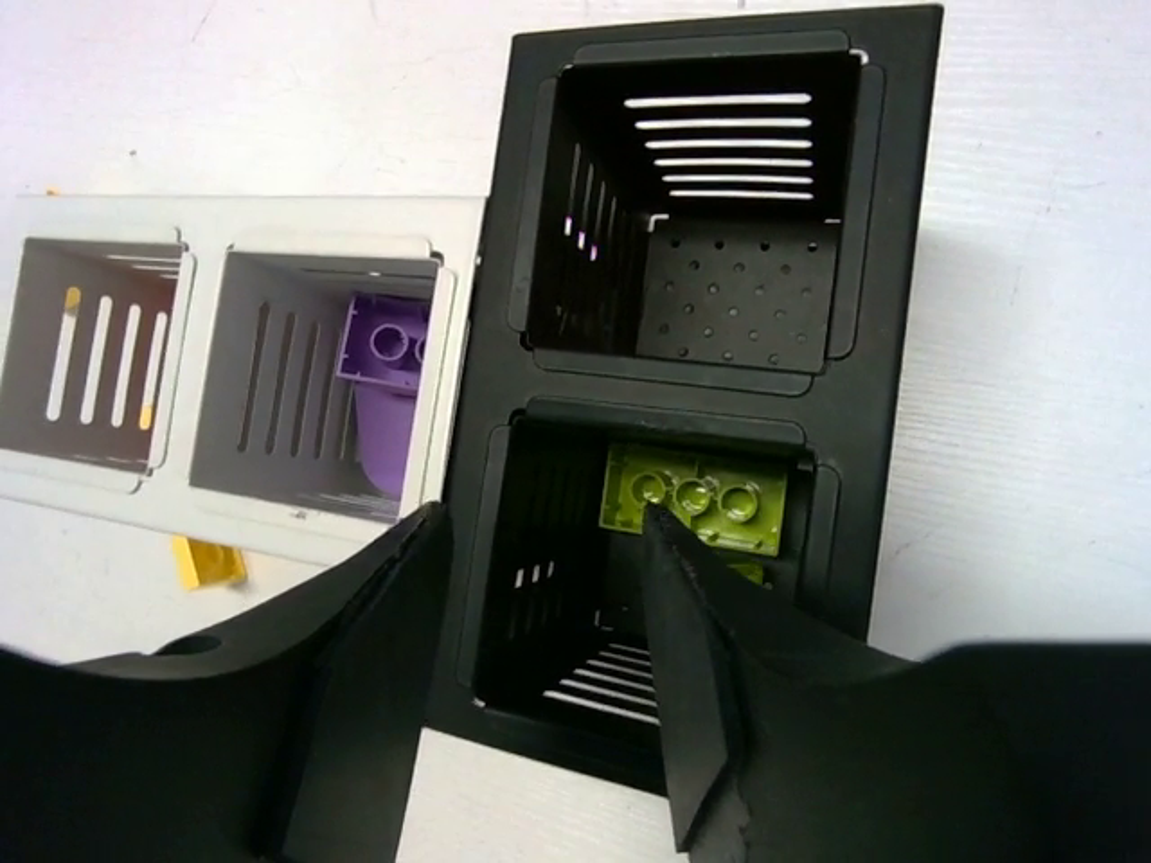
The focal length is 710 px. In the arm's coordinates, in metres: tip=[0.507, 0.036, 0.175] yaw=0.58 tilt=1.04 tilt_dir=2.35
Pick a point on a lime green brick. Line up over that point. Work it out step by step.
Lime green brick: at (702, 498)
Where the gripper would land: (677, 524)
Gap right in the image ~ 0.017 m
Gap up in the image ~ 0.009 m
Image right, in the arm's axes = (cos(yaw), sin(yaw)) = (cos(0.58), sin(0.58)) = (0.836, 0.548)
Image up, in the arm's axes = (-sin(yaw), cos(yaw)) = (-0.548, 0.836)
Move = gap right * image right + gap up * image up = 0.017 * (0.836, 0.548) + 0.009 * (-0.548, 0.836) = (0.009, 0.017) m
Goal = tip + move = (0.507, 0.036) + (0.009, 0.017) = (0.516, 0.053) m
Distance to move = sqrt(0.009**2 + 0.017**2) = 0.019 m
Lined up before moving (within 0.02 m)? 0.019 < 0.02, so yes
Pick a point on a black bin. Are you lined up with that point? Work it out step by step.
Black bin: at (892, 360)
Where the gripper would land: (677, 524)
Gap right in the image ~ 0.071 m
Gap up in the image ~ 0.036 m
Image right, in the arm's axes = (cos(yaw), sin(yaw)) = (cos(0.58), sin(0.58)) = (0.836, 0.548)
Image up, in the arm's axes = (-sin(yaw), cos(yaw)) = (-0.548, 0.836)
Move = gap right * image right + gap up * image up = 0.071 * (0.836, 0.548) + 0.036 * (-0.548, 0.836) = (0.040, 0.069) m
Goal = tip + move = (0.507, 0.036) + (0.040, 0.069) = (0.547, 0.105) m
Distance to move = sqrt(0.040**2 + 0.069**2) = 0.080 m
Lined up (within 0.02 m)? 0.080 >= 0.02, so no
